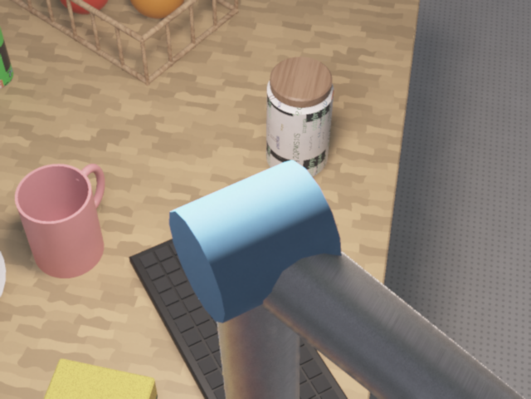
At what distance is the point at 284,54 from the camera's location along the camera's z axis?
128.7cm

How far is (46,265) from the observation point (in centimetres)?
104.4

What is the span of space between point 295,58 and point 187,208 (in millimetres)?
640

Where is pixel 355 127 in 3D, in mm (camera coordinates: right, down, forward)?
(118, -94, 1205)

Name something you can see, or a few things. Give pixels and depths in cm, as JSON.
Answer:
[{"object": "mug", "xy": [59, 200], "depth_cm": 107.0}]

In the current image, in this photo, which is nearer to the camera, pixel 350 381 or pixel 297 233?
pixel 297 233

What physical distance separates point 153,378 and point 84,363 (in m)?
0.075

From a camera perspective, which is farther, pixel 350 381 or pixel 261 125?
pixel 261 125

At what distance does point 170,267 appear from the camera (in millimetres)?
1049

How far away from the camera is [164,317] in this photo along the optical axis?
3.319ft

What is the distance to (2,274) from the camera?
40.97 inches

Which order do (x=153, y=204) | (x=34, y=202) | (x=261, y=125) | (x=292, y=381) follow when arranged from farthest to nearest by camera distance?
(x=261, y=125), (x=153, y=204), (x=34, y=202), (x=292, y=381)

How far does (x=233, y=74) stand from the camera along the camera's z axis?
1.263 metres

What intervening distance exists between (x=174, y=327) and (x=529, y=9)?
1.612 meters

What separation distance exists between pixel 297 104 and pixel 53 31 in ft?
1.488

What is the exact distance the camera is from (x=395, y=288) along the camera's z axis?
70.38 inches

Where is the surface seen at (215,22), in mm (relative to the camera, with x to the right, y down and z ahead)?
(-71, -251, 1302)

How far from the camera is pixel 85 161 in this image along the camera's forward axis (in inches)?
45.87
